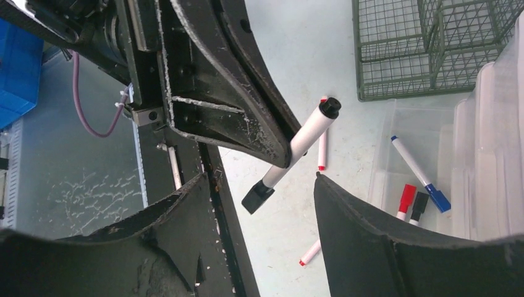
Input: If the image were rotated 90 degrees clockwise, would the blue marker at (x=442, y=204) be below or above the red marker at (x=321, y=157)?
Output: Below
Input: Should a rope on the blue marker at (x=442, y=204) be pulled leftwards to centre it in the frame?
Output: Yes
Input: From the camera's view, which way should the red marker at (x=321, y=157) be slid if it is meant to get closer to the red-capped marker at (x=409, y=189) sideways: right or left?
Output: Right
Input: When handing tools across in bottom-to-top image order, which of the red marker at (x=321, y=157) or the blue marker at (x=442, y=204) passes over last?
Output: The red marker
